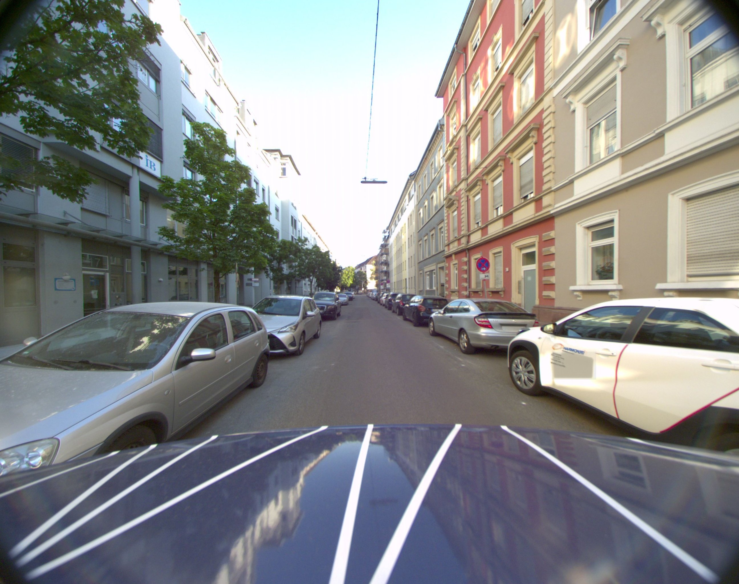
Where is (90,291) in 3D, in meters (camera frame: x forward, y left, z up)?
(11.48, 12.41, 0.13)

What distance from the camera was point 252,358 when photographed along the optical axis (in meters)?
4.11

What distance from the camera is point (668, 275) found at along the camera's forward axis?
5.73 meters

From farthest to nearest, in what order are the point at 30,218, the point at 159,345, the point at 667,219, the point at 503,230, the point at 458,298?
the point at 458,298, the point at 503,230, the point at 30,218, the point at 667,219, the point at 159,345

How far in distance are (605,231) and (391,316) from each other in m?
12.3

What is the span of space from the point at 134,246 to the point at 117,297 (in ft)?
7.98

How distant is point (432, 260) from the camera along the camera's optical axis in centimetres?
2456

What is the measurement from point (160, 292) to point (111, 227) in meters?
3.45

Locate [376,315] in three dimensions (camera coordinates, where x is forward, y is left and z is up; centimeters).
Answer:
(1837, -41, -146)

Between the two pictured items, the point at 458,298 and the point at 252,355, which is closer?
the point at 252,355

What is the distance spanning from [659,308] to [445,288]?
49.2 ft

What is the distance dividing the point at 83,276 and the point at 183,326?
1043 centimetres

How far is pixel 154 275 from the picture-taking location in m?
12.4

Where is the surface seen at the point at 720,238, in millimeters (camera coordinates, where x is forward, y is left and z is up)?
(5050, -6810, 1103)

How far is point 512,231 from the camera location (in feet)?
37.1

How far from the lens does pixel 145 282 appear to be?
12047 mm

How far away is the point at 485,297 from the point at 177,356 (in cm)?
1432

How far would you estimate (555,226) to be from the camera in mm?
9090

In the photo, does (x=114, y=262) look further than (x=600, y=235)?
Yes

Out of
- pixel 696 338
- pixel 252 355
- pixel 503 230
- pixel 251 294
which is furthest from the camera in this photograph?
pixel 251 294

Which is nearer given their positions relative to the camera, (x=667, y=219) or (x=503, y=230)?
(x=667, y=219)

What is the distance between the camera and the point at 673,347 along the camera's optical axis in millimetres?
2109

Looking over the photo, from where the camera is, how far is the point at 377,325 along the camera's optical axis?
12.9 meters
